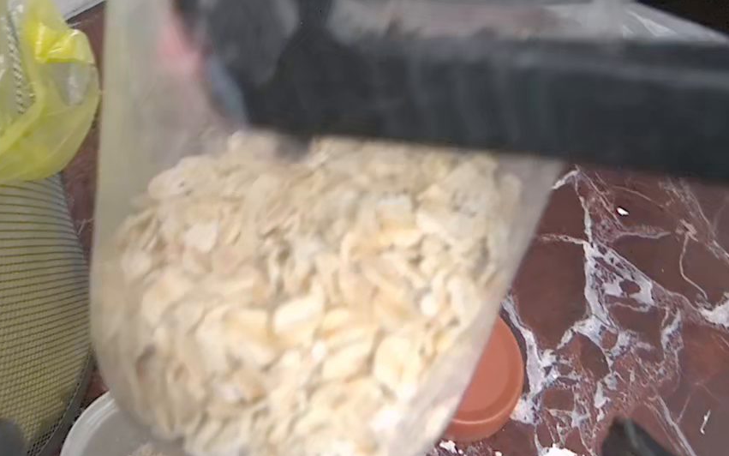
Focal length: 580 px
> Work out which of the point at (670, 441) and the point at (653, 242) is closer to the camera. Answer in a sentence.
That would be the point at (670, 441).
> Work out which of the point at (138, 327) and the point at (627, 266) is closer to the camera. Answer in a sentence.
That would be the point at (138, 327).
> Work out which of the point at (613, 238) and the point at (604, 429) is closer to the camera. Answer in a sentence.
That would be the point at (604, 429).
